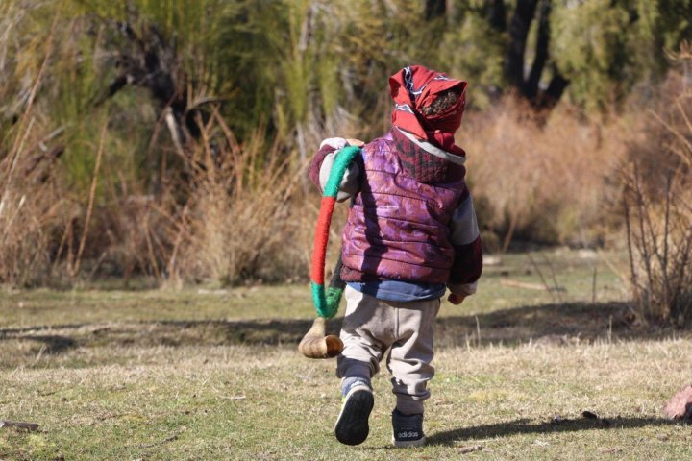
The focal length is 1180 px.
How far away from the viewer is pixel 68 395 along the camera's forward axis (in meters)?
6.02

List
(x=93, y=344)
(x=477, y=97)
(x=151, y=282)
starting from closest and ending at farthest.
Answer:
(x=93, y=344), (x=151, y=282), (x=477, y=97)

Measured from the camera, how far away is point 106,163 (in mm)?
14289

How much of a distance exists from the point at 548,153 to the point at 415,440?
51.6 ft

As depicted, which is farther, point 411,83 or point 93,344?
point 93,344

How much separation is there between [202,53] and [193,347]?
271 inches

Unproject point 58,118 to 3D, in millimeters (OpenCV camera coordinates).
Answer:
(-3413, -1328, 14047)

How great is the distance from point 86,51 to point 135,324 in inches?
222

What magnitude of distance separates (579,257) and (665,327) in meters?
8.34

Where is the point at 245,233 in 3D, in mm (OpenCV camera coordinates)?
(-1116, 37, 13164)

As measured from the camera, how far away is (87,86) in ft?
46.7

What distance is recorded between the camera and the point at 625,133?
63.3 feet

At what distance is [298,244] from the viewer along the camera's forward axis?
13.7 metres

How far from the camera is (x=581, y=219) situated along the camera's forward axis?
19.4m

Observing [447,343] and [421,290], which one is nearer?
[421,290]

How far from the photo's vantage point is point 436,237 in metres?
4.79

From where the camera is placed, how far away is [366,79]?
15422mm

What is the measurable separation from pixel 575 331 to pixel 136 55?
25.9 feet

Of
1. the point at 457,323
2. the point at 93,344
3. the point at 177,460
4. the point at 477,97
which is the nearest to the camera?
the point at 177,460

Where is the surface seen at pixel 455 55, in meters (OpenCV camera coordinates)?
(2.47, -3.97, 26.81)

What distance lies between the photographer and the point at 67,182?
13.8 metres

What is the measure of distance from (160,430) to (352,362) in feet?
3.57

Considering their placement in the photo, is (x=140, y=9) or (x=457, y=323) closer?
(x=457, y=323)
